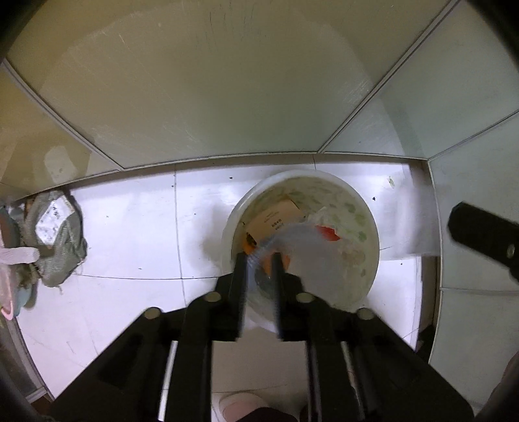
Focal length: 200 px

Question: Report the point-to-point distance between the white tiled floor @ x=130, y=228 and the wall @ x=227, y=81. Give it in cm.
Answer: 29.4

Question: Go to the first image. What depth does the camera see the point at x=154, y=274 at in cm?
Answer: 30.3

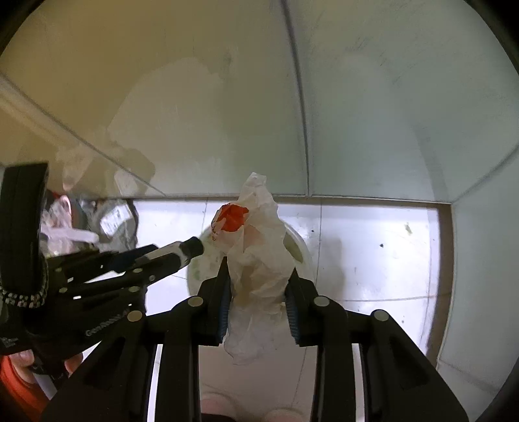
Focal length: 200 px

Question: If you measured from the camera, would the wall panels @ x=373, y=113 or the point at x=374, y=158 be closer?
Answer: wall panels @ x=373, y=113

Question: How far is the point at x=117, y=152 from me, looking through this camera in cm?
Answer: 24.3

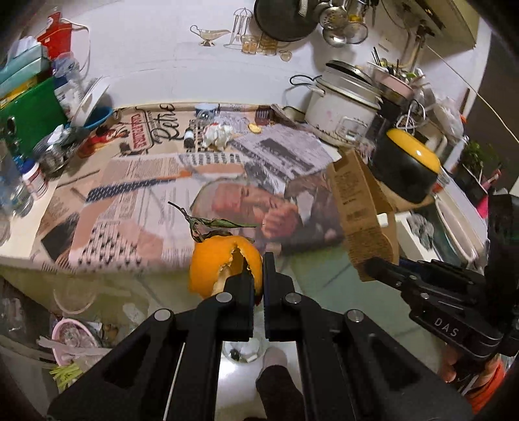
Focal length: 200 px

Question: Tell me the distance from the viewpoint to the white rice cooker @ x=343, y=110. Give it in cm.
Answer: 53.7

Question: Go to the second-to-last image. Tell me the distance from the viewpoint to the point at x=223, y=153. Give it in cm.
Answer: 24.1

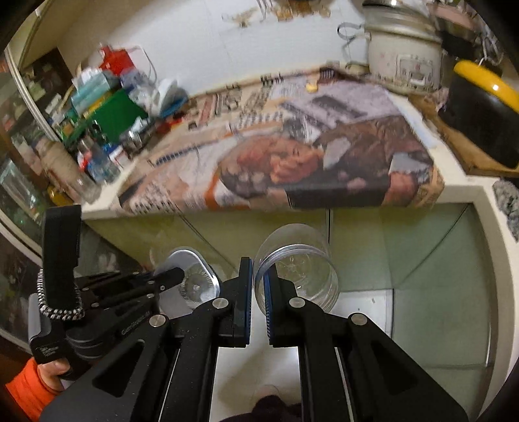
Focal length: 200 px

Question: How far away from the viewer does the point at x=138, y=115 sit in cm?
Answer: 63.7

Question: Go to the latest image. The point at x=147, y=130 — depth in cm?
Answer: 58.2

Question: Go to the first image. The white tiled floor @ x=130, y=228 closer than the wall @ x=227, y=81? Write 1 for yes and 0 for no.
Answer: 0

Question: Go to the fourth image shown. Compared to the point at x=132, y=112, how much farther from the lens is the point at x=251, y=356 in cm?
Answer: 17.2

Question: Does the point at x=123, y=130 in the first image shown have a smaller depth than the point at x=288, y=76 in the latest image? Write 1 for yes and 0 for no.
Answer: 1

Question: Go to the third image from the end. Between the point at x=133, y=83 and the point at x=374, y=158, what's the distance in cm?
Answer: 26.3

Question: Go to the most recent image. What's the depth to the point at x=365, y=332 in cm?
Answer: 5.4

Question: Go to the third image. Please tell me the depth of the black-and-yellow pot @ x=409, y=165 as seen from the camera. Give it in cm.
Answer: 44.3

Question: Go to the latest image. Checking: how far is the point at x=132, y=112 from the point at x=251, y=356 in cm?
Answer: 118.5

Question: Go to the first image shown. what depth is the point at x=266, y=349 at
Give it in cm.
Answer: 30.3

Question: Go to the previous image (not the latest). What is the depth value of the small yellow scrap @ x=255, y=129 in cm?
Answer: 59.9

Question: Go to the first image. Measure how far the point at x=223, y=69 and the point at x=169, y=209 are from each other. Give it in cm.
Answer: 24.7

